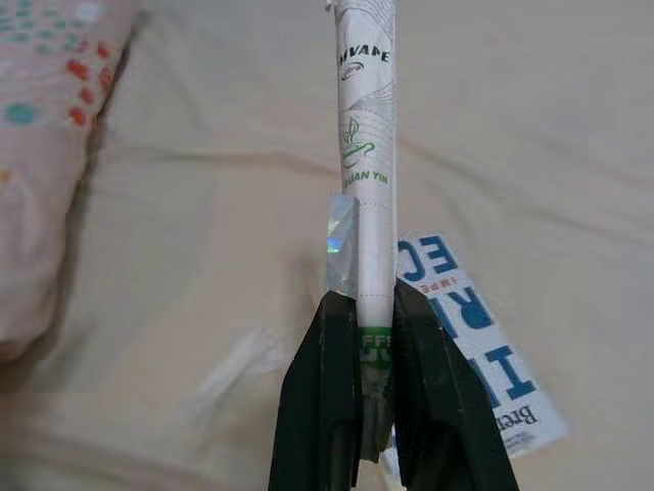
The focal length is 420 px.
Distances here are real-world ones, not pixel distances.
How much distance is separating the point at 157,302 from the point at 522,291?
35.3cm

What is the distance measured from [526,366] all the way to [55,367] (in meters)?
0.419

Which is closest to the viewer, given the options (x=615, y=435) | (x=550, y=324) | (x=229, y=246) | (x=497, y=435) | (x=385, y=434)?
(x=497, y=435)

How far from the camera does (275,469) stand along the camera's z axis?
60 millimetres

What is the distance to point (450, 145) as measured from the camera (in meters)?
0.504

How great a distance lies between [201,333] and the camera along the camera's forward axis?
38.5cm

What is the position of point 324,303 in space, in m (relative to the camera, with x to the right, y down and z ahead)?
(-0.001, 0.013, 0.088)

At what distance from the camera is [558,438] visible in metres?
0.315

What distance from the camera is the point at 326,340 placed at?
7.7 centimetres

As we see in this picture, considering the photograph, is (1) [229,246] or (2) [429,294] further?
(1) [229,246]

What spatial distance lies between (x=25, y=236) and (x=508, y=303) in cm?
43.7

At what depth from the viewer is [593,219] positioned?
0.430 metres

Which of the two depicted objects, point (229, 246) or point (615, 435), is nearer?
point (615, 435)

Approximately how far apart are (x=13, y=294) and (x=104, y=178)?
8.43 inches

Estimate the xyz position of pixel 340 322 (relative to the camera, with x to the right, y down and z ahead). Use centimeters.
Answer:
(0.2, 1.6, 8.1)

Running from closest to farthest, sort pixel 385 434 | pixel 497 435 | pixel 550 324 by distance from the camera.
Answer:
1. pixel 497 435
2. pixel 385 434
3. pixel 550 324

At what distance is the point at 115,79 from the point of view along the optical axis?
0.627m

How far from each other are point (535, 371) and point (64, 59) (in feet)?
1.974

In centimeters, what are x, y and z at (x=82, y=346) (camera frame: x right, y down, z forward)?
(-23.4, 9.9, 39.0)

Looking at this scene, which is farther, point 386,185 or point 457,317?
point 457,317

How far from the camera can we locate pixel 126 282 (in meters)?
0.426

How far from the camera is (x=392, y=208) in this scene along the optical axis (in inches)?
4.04

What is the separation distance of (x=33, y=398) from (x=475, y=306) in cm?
40.6
